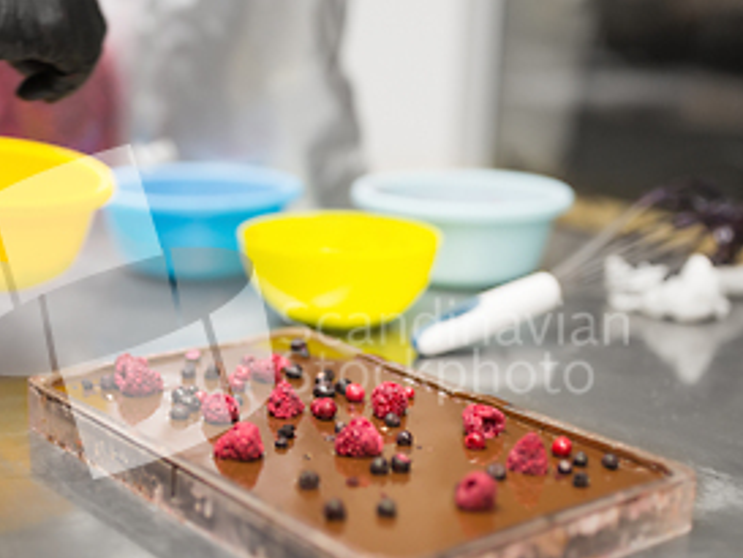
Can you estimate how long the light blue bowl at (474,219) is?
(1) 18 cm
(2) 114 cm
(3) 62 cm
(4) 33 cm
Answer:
(1)
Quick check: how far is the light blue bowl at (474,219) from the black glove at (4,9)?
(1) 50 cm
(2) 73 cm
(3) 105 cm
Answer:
(1)
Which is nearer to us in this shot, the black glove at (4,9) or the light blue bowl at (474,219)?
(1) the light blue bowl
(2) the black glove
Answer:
(2)
